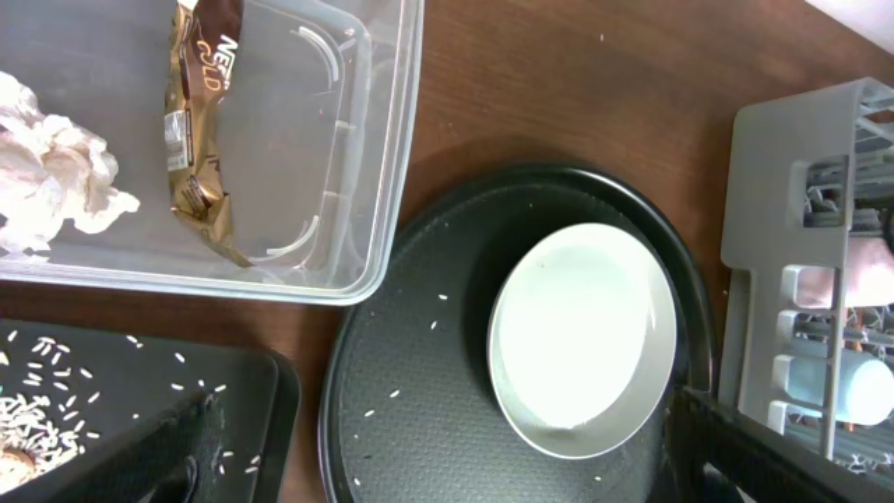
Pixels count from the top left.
How far forward of the tool tip is the tissue, along the tool axis, in cm? Answer in JSON.
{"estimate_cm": 13.4}
Where is the tissue left-right relative to the gripper fingers, and how far, in cm? Answer in JSON. Positive means right.
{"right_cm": -18.0}
How big a vertical shift, in the gripper's own frame, aims the gripper at the tissue, in cm? Answer in JSON. Use signs: + is down.
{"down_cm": -1.8}
